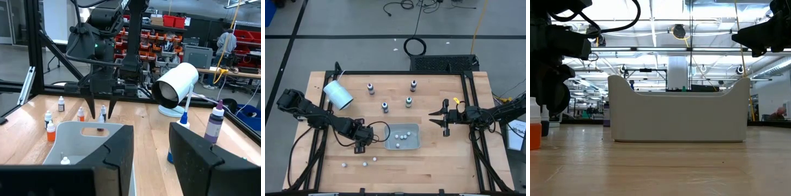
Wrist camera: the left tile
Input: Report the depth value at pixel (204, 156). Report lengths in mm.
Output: 64 mm
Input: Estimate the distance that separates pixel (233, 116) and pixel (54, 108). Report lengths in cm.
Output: 61.4 cm
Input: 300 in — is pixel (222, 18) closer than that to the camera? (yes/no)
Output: yes
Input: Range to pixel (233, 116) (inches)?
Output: 24.1 in
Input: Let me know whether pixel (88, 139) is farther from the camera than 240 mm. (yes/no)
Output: yes
